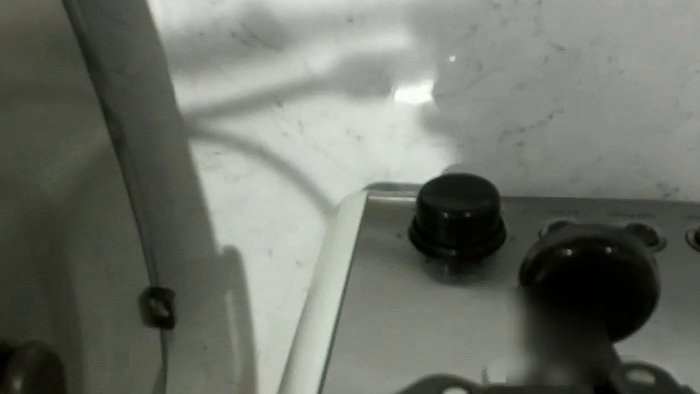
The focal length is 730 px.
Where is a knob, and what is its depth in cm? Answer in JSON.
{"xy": [458, 225], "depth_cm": 21.2}
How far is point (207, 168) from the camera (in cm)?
27.6
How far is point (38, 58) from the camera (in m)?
0.18
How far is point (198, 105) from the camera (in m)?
0.26
